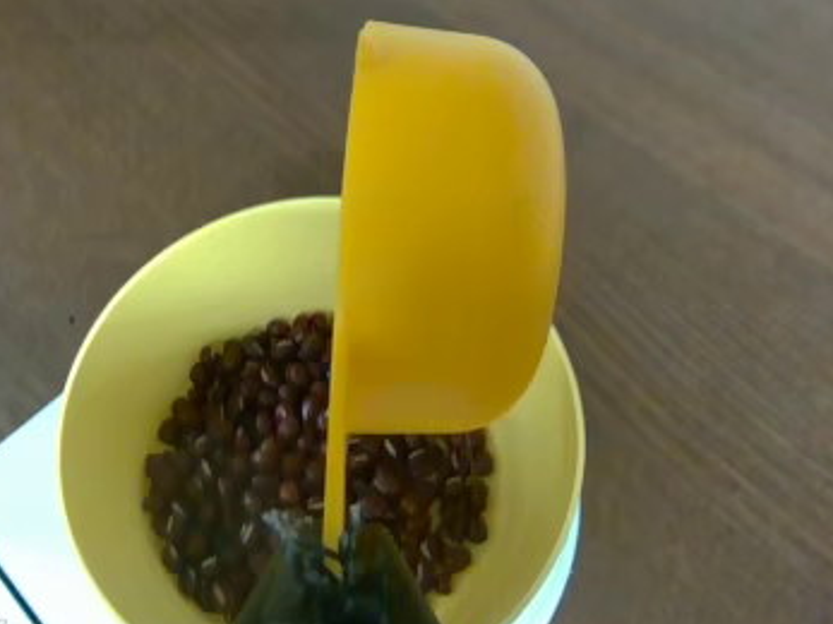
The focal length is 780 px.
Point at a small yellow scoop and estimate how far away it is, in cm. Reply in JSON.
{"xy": [454, 142], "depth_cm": 9.9}
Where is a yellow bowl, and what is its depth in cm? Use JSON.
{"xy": [246, 272], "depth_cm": 21.6}
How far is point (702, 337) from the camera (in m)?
0.280
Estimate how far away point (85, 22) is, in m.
0.370
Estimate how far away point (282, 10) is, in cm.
37.1
